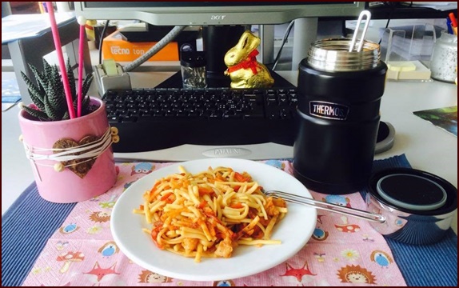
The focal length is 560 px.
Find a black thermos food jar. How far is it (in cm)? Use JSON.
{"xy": [338, 115], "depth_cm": 59.7}
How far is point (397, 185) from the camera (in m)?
0.585
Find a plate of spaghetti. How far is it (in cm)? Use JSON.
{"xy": [211, 219], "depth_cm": 55.8}
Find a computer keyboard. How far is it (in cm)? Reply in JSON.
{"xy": [200, 118], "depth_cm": 74.7}
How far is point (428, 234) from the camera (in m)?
0.553
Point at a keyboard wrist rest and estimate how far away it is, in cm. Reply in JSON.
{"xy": [210, 152], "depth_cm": 72.9}
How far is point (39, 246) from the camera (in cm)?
56.7
